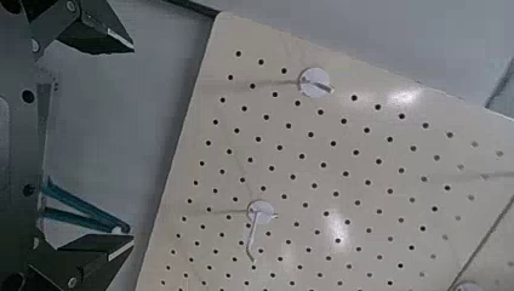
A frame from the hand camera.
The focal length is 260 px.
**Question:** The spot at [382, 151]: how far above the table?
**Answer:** 2.7 cm

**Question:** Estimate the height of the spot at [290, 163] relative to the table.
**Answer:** 2.8 cm

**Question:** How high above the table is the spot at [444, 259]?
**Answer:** 2.7 cm

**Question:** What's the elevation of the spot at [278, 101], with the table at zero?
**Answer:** 2.8 cm

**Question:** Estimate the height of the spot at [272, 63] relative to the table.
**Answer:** 2.8 cm

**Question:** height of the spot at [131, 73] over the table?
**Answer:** 0.0 cm

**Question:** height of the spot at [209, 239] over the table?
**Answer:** 2.9 cm

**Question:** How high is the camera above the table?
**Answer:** 34.5 cm

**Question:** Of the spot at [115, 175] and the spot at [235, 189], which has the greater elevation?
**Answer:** the spot at [235, 189]

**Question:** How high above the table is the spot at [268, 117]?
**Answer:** 2.6 cm

